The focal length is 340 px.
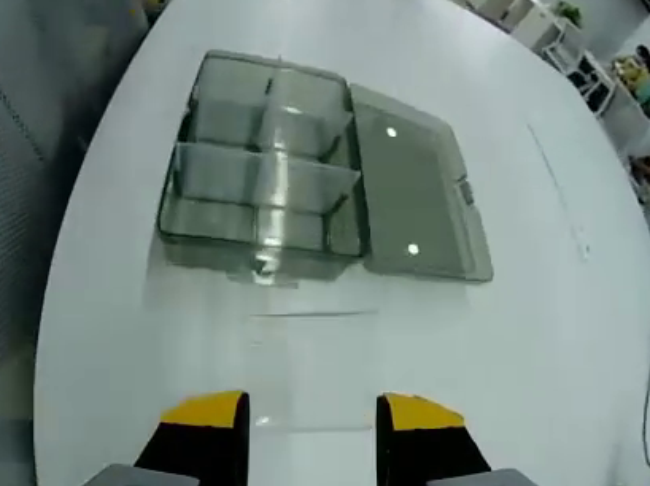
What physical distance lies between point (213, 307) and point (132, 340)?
0.179ft

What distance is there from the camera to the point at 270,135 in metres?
0.26

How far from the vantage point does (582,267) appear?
14.18 inches

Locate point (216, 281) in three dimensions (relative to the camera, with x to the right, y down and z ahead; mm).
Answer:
(-66, 24, 198)

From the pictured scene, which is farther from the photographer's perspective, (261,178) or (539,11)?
(539,11)

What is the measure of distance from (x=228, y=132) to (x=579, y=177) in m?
0.59

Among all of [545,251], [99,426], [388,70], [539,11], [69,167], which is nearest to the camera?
[99,426]

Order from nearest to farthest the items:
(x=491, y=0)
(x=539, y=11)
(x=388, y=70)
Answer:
1. (x=388, y=70)
2. (x=539, y=11)
3. (x=491, y=0)

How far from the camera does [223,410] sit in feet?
0.30

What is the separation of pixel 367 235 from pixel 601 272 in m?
0.44

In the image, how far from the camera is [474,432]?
212mm

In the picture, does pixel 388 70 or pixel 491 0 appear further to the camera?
pixel 491 0

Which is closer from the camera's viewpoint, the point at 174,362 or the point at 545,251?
the point at 174,362

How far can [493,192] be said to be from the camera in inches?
13.33

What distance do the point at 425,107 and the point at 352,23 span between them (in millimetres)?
178

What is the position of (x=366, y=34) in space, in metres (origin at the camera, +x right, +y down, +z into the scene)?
(0.060, -0.292, 0.402)

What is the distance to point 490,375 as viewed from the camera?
0.780 ft

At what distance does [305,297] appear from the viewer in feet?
0.71

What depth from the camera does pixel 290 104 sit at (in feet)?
0.90

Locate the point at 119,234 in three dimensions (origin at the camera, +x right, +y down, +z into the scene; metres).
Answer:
(-0.132, -0.006, 0.189)

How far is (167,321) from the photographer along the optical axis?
0.18 meters

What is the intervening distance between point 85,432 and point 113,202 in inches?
5.91

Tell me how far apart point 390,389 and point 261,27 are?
392 millimetres
